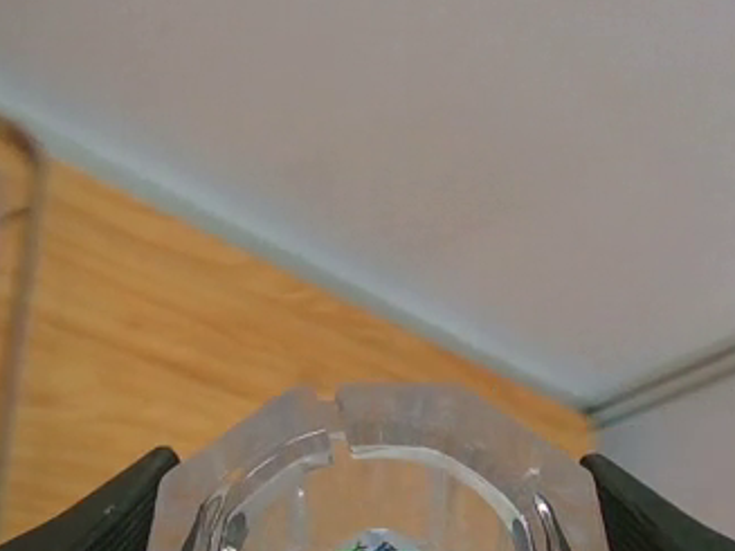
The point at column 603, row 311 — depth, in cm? 81.5cm
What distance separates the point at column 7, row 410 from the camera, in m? 0.475m
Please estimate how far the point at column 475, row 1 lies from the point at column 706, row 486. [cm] 56.0cm
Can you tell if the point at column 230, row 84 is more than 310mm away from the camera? Yep
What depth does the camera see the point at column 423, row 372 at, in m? 0.800m
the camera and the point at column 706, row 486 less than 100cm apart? Yep
